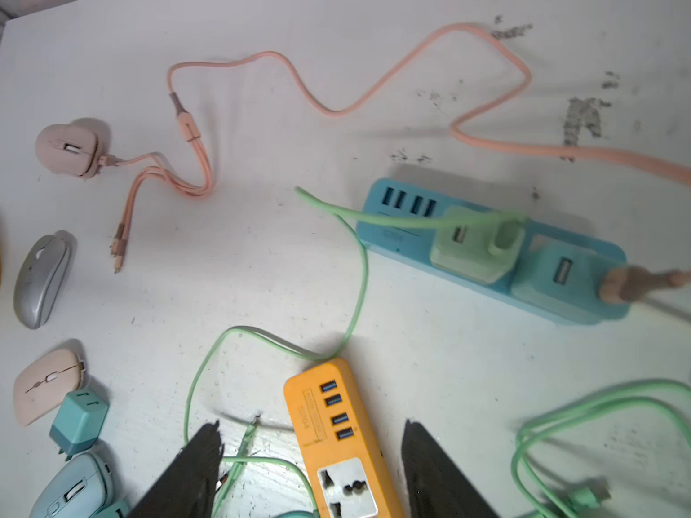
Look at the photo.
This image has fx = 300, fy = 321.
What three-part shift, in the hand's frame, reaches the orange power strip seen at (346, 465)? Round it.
right: 0.02 meters, down: 0.12 meters and forward: 0.07 meters
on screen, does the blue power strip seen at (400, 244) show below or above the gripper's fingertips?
above
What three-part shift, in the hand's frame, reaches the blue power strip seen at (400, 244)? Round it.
right: 0.06 meters, up: 0.00 meters and forward: 0.14 meters
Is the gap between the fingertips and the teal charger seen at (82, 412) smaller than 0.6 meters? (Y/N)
Y
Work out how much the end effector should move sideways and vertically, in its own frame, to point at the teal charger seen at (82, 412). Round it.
left: 0.23 meters and down: 0.17 meters
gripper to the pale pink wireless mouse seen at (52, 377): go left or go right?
left
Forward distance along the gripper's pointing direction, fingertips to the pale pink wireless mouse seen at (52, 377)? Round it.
0.18 meters
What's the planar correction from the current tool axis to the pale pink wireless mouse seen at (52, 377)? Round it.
left: 0.29 meters and down: 0.16 meters
